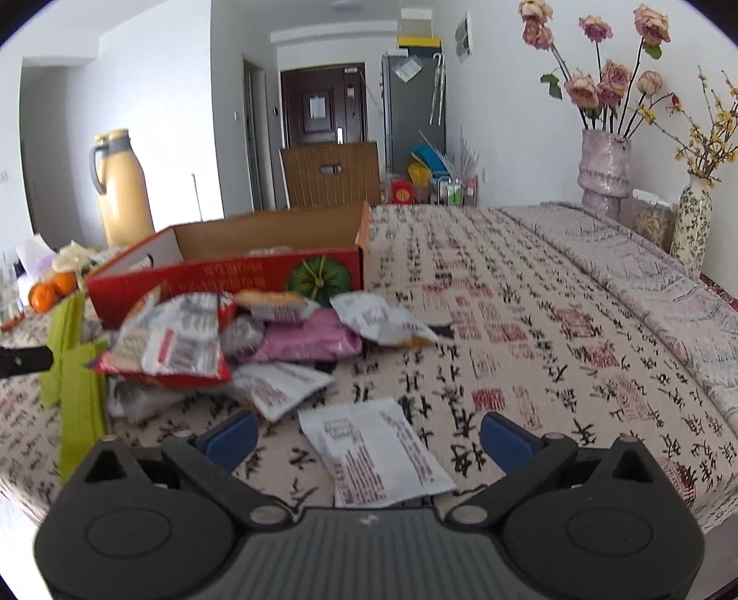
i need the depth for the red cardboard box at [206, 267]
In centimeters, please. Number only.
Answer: 28.4
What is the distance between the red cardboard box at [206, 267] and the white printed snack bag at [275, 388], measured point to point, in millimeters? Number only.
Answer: 146
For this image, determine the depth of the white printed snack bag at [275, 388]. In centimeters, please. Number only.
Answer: 21.7
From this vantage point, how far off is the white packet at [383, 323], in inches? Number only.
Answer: 9.9
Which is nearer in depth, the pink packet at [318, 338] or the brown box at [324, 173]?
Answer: pink packet
